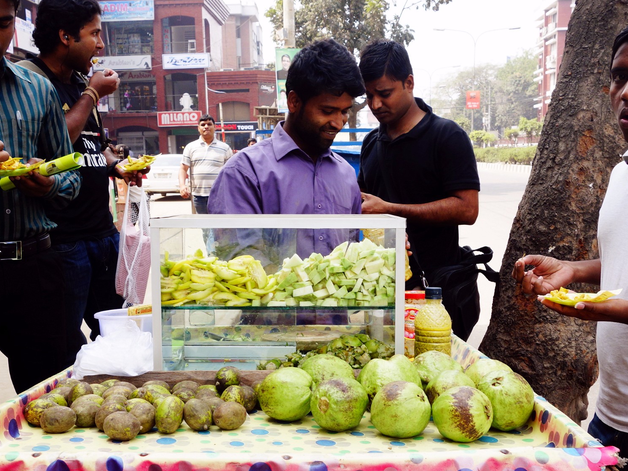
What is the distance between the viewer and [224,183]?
2.42 metres

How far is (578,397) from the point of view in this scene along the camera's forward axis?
11.1ft

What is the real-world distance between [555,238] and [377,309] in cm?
168

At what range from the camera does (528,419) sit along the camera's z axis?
1.73 meters

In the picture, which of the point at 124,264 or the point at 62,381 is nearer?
the point at 62,381

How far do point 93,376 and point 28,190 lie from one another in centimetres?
75

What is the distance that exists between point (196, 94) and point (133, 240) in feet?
113

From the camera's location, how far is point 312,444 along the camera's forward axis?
1.59m

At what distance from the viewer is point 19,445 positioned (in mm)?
1583

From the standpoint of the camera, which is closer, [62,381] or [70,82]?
[62,381]

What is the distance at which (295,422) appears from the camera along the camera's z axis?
176 cm

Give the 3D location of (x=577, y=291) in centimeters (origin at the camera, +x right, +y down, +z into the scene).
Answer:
(145, 31, 337)

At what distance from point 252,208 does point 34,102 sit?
100 centimetres

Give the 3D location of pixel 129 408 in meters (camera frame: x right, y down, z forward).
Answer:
(-0.51, 0.48, 1.64)

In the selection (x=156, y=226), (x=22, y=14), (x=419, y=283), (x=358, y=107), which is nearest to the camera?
(x=156, y=226)

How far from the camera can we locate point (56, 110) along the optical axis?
253cm

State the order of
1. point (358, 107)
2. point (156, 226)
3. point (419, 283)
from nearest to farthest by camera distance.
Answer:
point (156, 226) → point (419, 283) → point (358, 107)

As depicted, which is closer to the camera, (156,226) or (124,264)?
(156,226)

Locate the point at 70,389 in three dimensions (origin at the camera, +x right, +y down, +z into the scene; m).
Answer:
(-0.75, 0.47, 1.81)

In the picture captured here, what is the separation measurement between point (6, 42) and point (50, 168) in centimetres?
60

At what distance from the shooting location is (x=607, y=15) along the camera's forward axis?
3284mm

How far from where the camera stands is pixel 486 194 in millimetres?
20335

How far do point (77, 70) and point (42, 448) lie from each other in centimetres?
230
